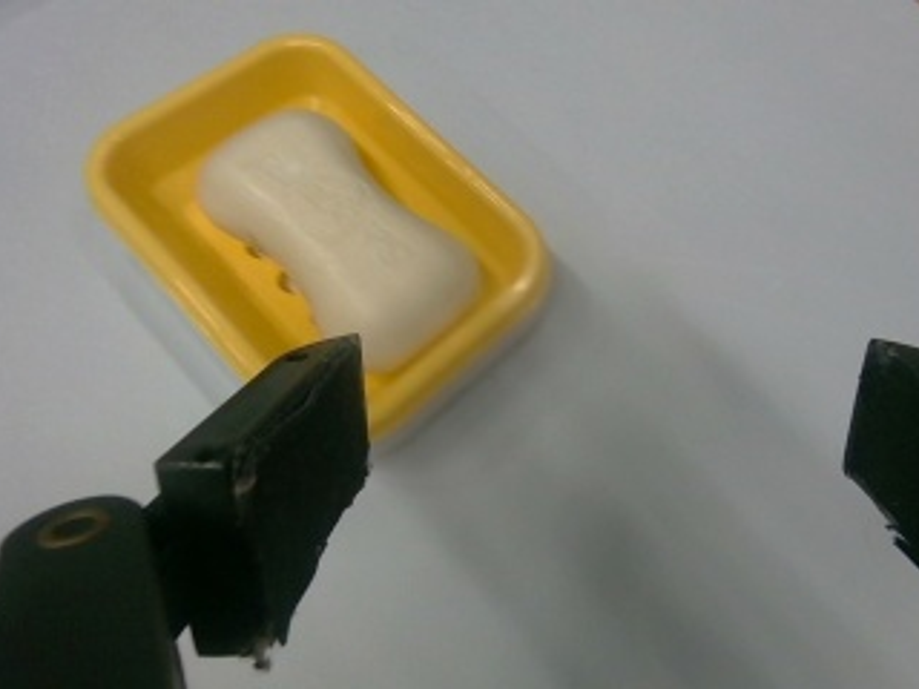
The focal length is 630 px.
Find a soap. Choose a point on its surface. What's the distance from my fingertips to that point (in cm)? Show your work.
Where the fingertips would meet: pixel (594, 380), depth ≈ 11.2 cm
Soap: pixel (383, 271), depth ≈ 17.6 cm
Ahead = object depth − fingertip depth = 17.6 − 11.2 = 6.4 cm
Right of the fingertips ≈ -5.4 cm
Down from the fingertips ≈ -2.7 cm
Total distance = √(ahead² + right² + down²) = √(6.4² + (-5.4)² + (-2.7)²) = 8.8 cm
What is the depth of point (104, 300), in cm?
20.7
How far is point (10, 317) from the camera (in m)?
0.20
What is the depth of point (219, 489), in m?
0.06
